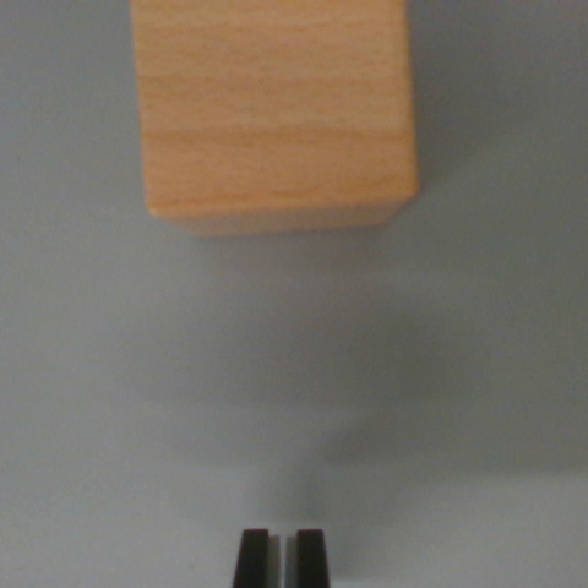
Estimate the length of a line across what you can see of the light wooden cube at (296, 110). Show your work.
True size ≈ 4.4 cm
Endpoints: (140, 121), (415, 102)
Size in the image = sqrt((415 - 140)^2 + (121 - 102)^2) = 276 px
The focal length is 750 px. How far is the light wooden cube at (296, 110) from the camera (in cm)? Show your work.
Depth = focal length * true size / size in the image = 750 * 4.4 / 276 = 12.0 cm
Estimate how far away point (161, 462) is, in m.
0.166
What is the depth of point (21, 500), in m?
0.166
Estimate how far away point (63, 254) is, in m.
0.165
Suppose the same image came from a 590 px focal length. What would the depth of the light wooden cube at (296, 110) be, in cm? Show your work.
Depth = focal length * true size / size in the image = 590 * 4.4 / 276 = 9.4 cm
